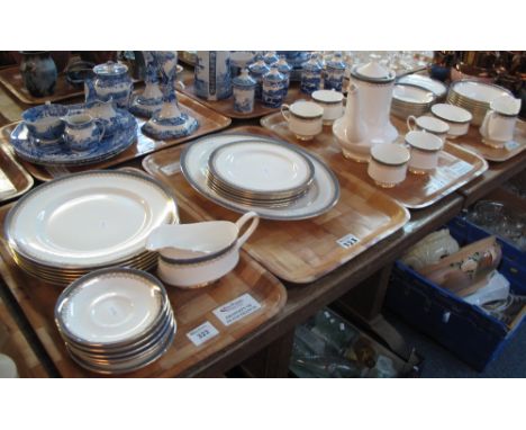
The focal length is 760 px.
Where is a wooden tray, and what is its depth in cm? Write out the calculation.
Pixel: (298, 236)
Opposite edges: (143, 164), (386, 236)
Span in the image = √((386 - 143)² + (236 - 164)²) = 253 px
Physical span ≈ 42.6 cm
Distance = focal length · physical span / span in the image = 760 · 42.6 / 253 = 128.0 cm
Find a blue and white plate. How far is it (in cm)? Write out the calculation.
Pixel: (71, 155)
Opposite edges: (16, 153), (136, 137)
Span in the image = √((136 - 16)² + (153 - 137)²) = 121 px
Physical span ≈ 22.2 cm
Distance = focal length · physical span / span in the image = 760 · 22.2 / 121 = 139.4 cm
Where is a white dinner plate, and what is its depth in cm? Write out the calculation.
Pixel: (89, 220)
Opposite edges: (6, 233), (174, 202)
Span in the image = √((174 - 6)² + (233 - 202)²) = 171 px
Physical span ≈ 27.2 cm
Distance = focal length · physical span / span in the image = 760 · 27.2 / 171 = 120.9 cm
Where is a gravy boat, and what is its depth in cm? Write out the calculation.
Pixel: (199, 250)
Opposite edges: (159, 262), (256, 226)
Span in the image = √((256 - 159)² + (262 - 226)²) = 103 px
Physical span ≈ 15.6 cm
Distance = focal length · physical span / span in the image = 760 · 15.6 / 103 = 115.1 cm
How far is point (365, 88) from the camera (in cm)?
142.2
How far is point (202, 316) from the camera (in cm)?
110.6
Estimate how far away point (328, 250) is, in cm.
124.1
